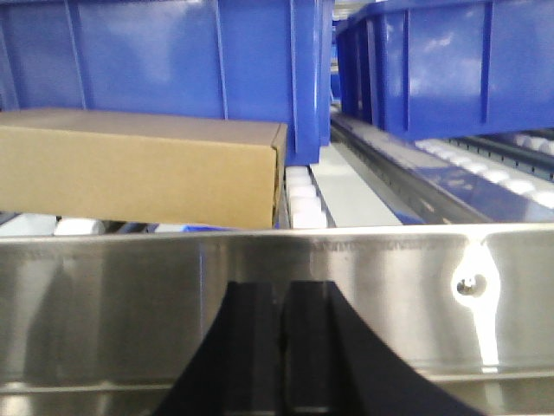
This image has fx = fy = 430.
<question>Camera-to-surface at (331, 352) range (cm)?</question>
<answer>9 cm</answer>
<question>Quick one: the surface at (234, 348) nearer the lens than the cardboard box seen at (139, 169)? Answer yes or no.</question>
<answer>yes</answer>
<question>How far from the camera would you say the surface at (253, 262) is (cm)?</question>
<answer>20 cm</answer>
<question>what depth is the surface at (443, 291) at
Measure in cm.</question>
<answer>19 cm</answer>
